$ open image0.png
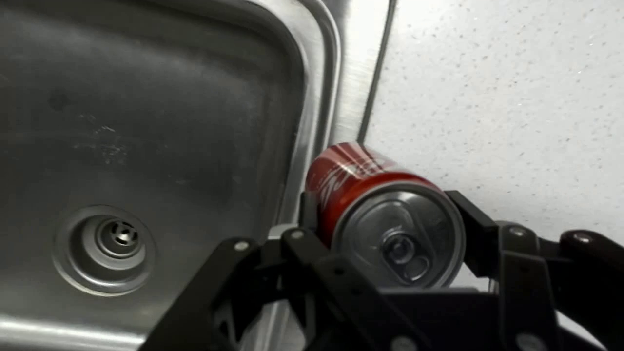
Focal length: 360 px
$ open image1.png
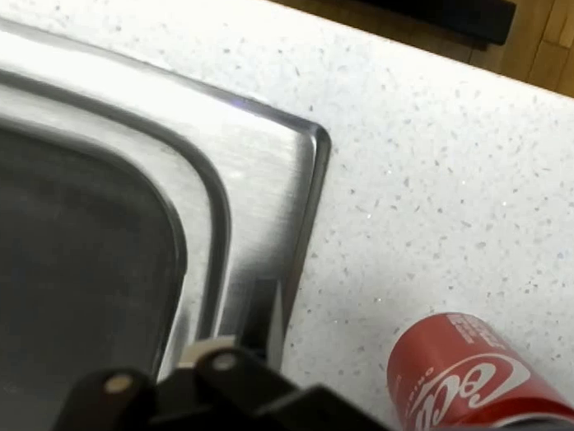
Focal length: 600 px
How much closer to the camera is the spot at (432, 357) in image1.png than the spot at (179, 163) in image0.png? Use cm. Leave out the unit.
16.7

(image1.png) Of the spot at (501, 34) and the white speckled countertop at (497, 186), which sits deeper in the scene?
spot at (501, 34)

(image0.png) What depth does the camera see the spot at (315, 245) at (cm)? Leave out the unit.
11.5

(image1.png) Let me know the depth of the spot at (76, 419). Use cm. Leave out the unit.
9.7

